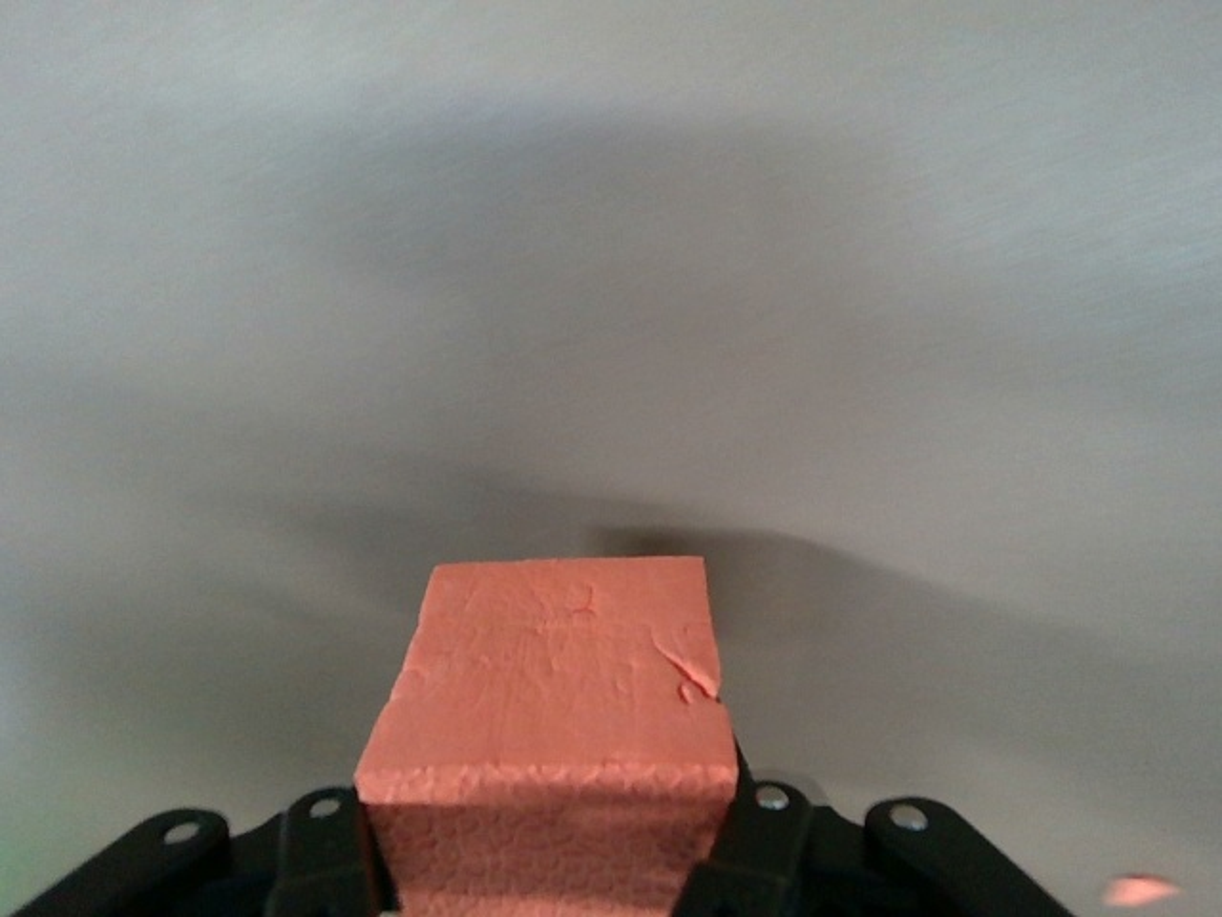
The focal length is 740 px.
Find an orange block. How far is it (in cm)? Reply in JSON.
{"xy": [548, 768], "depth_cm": 11.1}
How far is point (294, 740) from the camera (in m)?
0.27
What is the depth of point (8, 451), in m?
0.26
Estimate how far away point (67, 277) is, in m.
0.23
